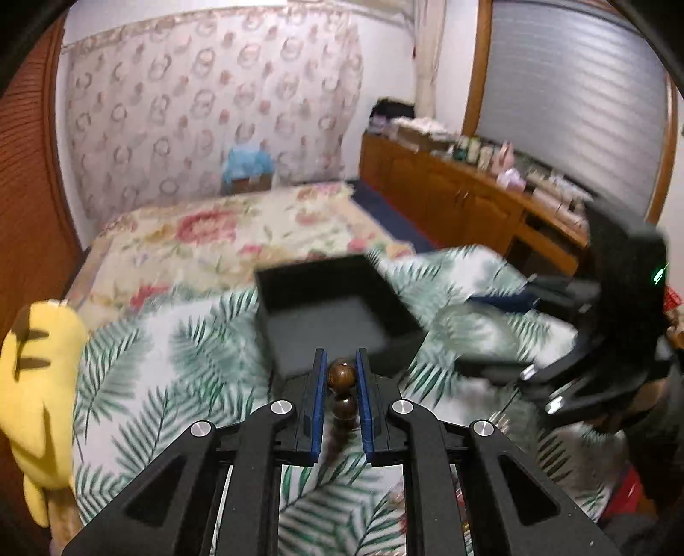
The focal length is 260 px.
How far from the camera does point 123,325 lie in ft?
0.777

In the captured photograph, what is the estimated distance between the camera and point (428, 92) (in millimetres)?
1559

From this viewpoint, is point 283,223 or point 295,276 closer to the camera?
point 295,276

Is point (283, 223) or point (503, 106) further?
point (503, 106)

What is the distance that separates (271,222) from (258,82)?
4.182 feet

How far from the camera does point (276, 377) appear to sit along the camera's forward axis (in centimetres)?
22.9

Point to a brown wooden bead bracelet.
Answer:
(341, 377)

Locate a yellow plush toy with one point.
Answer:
[39, 385]

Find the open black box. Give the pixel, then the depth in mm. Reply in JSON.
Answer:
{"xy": [334, 317], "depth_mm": 291}

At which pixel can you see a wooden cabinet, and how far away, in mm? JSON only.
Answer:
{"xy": [449, 193], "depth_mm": 1419}

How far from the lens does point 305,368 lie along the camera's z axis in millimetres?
236

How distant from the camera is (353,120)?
187.6cm

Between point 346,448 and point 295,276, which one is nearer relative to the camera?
point 346,448

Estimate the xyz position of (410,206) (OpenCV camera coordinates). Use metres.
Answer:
(0.485, -0.599, 1.750)

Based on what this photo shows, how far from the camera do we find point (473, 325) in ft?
0.998

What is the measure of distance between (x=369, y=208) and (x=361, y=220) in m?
0.134

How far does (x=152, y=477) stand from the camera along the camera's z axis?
40 millimetres

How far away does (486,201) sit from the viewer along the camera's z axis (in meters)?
1.218

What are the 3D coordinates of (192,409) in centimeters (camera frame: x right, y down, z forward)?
(-13.3, 10.5, 18.9)

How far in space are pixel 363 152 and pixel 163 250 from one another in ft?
6.036

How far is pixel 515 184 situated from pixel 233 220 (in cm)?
144.1
